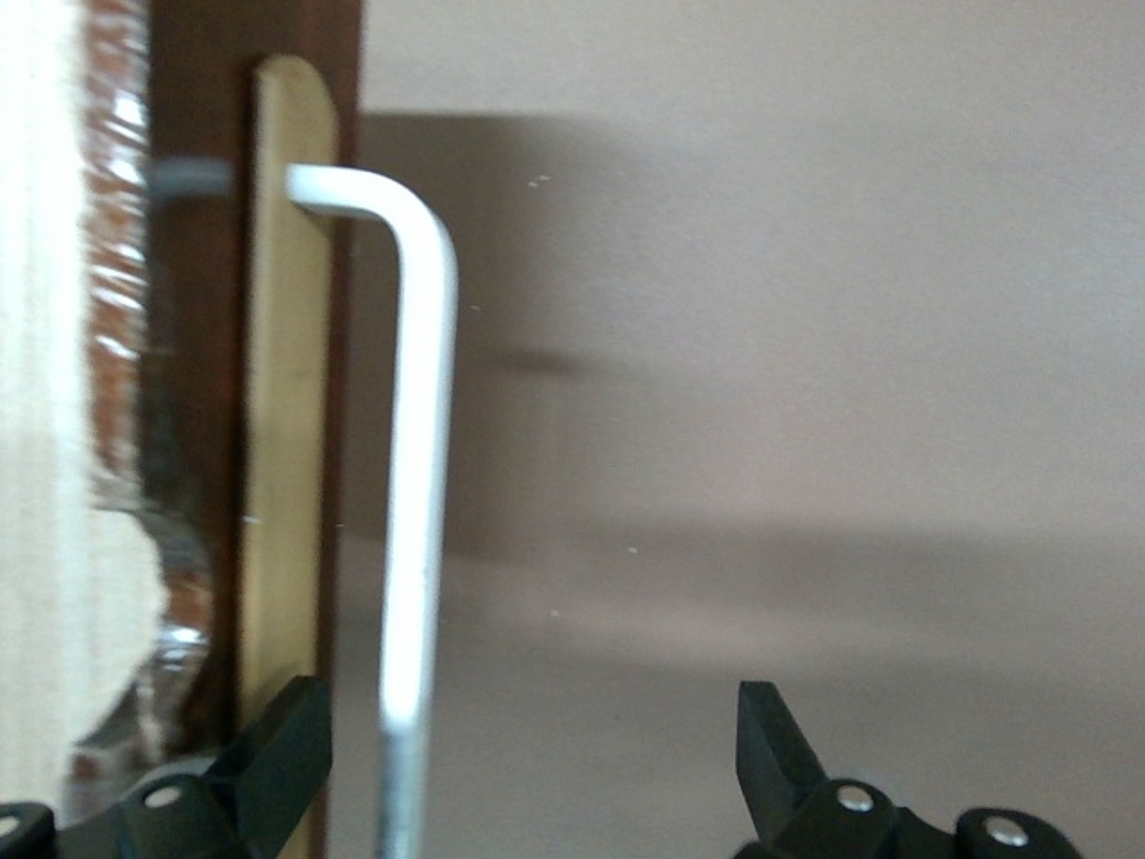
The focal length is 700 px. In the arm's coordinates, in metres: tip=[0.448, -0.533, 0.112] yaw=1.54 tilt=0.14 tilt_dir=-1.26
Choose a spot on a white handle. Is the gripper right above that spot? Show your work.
White handle: at (414, 521)
Going straight down, the gripper lands at: (593, 547)
Gap right in the image ≈ -0.020 m
Gap up in the image ≈ 0.048 m
Image right, in the arm's axes = (cos(yaw), sin(yaw)) = (cos(1.54), sin(1.54)) = (0.031, 1.000)
Image up, in the arm's axes = (-sin(yaw), cos(yaw)) = (-1.000, 0.031)
Move = gap right · image right + gap up · image up = -0.020 · (0.031, 1.000) + 0.048 · (-1.000, 0.031) = (-0.049, -0.019) m
New position = tip + move = (0.448, -0.533) + (-0.049, -0.019) = (0.399, -0.552) m
Length of the move = √((-0.049)² + (-0.019)²) = 0.053 m
Lined up (within 0.02 m)? 0.053 ≥ 0.02, so no
